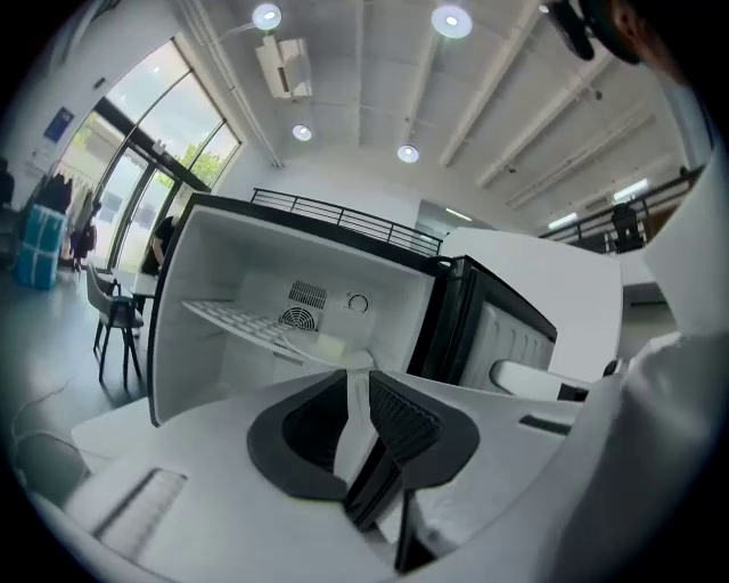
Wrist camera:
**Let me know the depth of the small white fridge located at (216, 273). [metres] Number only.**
0.28

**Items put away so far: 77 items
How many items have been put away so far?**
So far, 77 items have been put away.

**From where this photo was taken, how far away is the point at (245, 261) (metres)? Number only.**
0.35

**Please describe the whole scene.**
A robot gripper is in front of a small fridge whose door stands open, in a bright room with a high white ceiling. There are tall windows and a chair on the left, and railings run along an upper level. Round lights hang from the ceiling.

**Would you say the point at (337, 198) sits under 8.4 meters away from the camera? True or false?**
true

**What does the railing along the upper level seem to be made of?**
It seems to be made of dark metal bars.

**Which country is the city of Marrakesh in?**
Marrakesh is in Morocco.

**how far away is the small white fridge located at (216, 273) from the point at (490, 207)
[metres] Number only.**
6.49

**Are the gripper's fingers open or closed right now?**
The gripper looks closed or nearly closed, with its two dark fingertips almost touching.

